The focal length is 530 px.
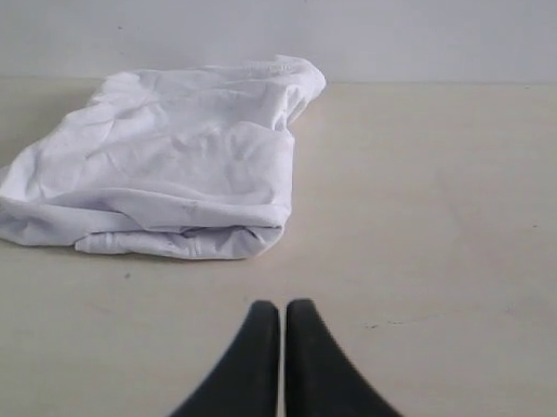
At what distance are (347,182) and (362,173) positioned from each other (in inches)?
0.83

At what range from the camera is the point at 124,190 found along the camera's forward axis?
0.41m

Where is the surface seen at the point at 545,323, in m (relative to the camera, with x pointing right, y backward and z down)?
(0.174, -0.349, 0.075)

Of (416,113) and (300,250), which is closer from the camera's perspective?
(300,250)

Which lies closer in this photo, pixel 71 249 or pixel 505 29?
pixel 71 249

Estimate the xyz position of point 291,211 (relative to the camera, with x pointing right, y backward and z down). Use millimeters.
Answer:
(11, -454, 2)

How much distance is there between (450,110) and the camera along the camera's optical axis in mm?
602

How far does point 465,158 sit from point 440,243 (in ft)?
0.46

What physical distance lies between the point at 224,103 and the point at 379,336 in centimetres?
28.5

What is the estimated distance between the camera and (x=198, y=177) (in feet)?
1.45

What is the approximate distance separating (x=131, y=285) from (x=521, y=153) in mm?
385

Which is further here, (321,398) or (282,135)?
(282,135)

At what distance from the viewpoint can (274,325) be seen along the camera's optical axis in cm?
10.3

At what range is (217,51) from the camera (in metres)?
0.65

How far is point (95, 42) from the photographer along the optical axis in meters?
0.66

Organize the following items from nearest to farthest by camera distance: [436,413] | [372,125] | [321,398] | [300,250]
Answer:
[321,398], [436,413], [300,250], [372,125]

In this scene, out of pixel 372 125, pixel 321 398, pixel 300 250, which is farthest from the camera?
pixel 372 125

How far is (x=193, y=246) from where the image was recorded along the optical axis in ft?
1.32

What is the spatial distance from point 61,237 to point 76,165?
73mm

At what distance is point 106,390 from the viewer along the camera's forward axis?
1.042 ft

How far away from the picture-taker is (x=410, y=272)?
0.39 m

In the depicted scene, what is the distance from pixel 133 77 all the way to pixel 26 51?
169 mm

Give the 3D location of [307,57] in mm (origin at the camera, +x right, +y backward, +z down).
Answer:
(36, -645, -184)
